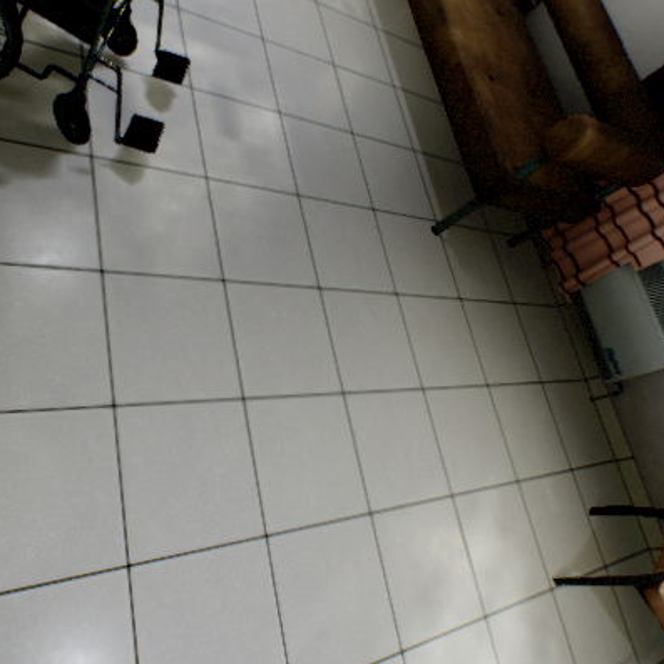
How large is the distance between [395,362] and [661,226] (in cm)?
171

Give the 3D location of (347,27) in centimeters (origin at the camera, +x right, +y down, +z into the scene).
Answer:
(8, -196, 348)

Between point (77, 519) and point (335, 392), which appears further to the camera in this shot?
point (335, 392)

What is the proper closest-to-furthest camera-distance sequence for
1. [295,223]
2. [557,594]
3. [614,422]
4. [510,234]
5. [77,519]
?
[77,519]
[295,223]
[557,594]
[614,422]
[510,234]

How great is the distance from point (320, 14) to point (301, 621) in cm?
334

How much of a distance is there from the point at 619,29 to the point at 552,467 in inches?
105

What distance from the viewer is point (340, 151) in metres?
2.97

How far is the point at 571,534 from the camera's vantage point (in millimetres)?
2960

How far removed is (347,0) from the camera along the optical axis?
361 cm

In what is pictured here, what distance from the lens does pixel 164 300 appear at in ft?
6.45

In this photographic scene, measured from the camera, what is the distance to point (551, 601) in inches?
105

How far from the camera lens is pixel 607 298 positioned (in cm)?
342

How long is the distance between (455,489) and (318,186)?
1608mm

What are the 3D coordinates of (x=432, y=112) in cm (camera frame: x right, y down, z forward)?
(65, -148, 373)

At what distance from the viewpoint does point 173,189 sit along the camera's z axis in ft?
7.14

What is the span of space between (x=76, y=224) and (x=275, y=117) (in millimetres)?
1303

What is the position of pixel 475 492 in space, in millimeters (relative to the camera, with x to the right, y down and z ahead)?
(655, 754, 2635)

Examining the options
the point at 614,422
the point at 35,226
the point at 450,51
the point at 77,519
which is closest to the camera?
the point at 77,519

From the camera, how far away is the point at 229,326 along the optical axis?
2.11 metres

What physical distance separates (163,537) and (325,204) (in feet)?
5.77

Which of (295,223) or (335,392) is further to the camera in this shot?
(295,223)

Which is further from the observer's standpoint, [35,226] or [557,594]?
[557,594]

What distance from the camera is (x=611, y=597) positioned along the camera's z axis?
2.97m
